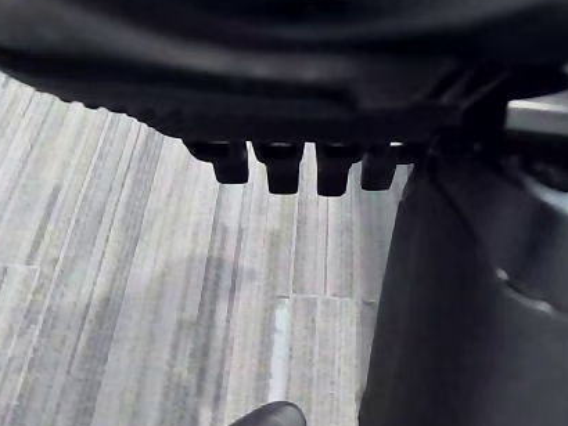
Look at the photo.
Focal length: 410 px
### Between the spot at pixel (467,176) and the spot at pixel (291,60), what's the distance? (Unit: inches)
roughly 1.1 inches

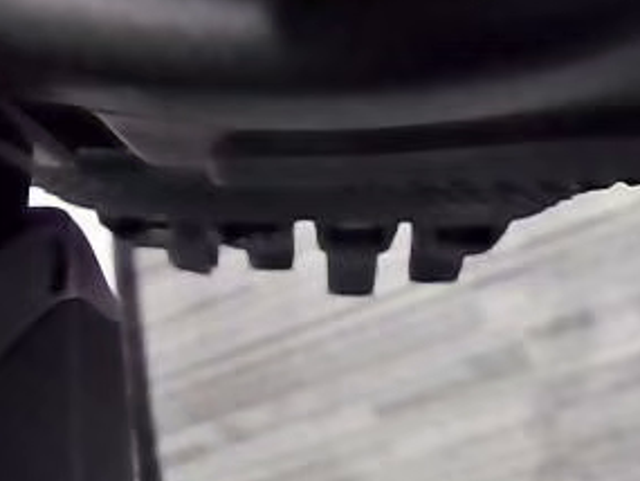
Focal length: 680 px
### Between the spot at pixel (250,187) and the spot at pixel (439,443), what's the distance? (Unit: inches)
roughly 24.7 inches

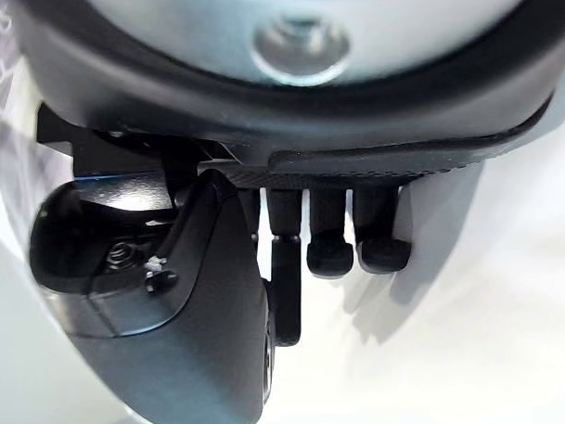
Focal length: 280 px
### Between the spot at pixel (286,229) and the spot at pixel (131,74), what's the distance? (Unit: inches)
roughly 3.8 inches

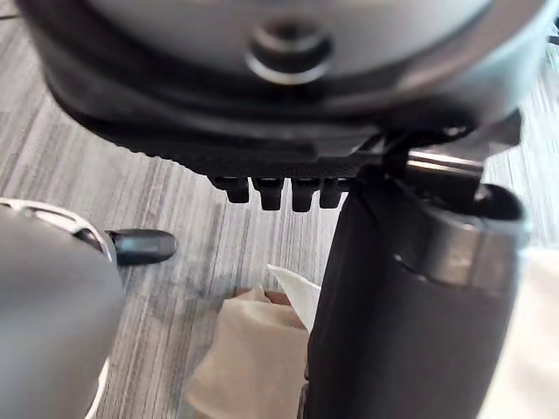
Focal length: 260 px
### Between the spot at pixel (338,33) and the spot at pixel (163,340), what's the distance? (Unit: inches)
roughly 24.7 inches

